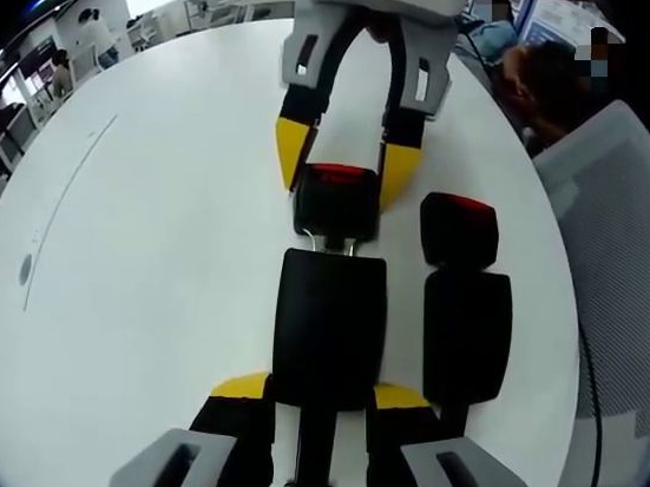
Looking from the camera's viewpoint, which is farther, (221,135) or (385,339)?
(221,135)

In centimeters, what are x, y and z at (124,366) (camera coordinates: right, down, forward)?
(-13.5, 8.0, 11.2)

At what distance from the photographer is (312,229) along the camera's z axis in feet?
0.49

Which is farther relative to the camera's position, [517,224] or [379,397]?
[517,224]

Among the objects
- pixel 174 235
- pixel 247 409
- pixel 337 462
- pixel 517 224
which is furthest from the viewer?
pixel 517 224

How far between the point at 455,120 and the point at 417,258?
0.19 meters

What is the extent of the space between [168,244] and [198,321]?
0.200ft

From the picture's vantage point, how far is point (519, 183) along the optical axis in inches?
7.86

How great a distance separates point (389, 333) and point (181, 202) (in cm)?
17.2

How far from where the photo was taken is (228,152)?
0.19 metres

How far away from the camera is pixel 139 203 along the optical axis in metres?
0.16

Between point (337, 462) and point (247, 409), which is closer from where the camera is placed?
point (247, 409)

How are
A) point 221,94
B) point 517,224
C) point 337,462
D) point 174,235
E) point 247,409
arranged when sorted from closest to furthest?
point 247,409 → point 337,462 → point 174,235 → point 517,224 → point 221,94

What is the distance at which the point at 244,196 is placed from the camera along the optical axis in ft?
0.55

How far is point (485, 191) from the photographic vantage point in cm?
18.7

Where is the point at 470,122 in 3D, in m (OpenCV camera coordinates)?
(0.172, -0.147, 0.235)

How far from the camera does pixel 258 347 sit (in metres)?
0.13

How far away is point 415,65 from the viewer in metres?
0.11

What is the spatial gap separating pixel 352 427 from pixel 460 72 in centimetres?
50.6

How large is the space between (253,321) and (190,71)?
372mm

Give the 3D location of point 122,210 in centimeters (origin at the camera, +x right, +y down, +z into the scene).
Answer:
(-17.4, -3.2, 16.2)

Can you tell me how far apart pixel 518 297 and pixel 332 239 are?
0.15m

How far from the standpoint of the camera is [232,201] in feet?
0.55
